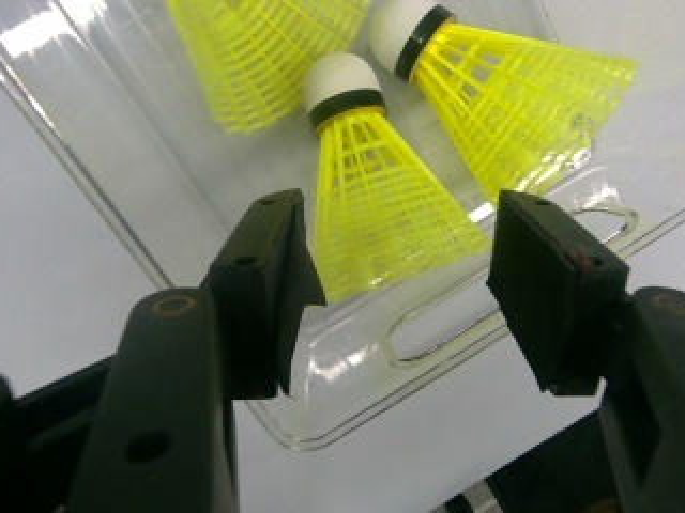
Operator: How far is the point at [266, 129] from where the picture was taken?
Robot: Roughly 17.8cm
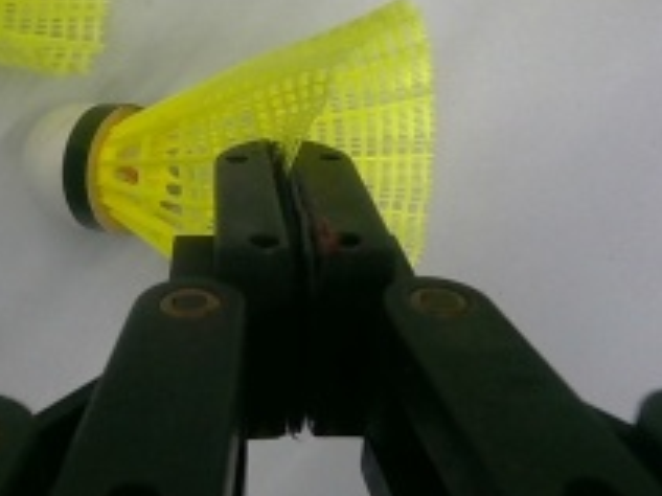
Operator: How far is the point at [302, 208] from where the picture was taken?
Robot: Roughly 10.4cm
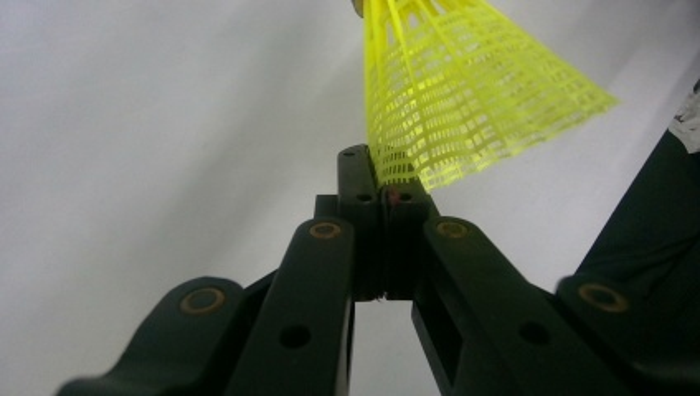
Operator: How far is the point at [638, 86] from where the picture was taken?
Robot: Roughly 20.2cm
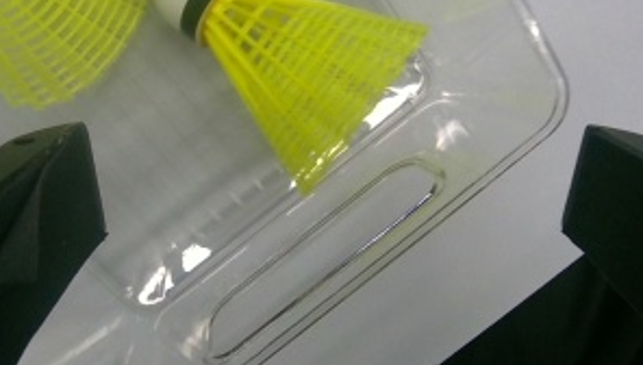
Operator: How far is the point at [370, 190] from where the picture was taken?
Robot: Roughly 19.8cm
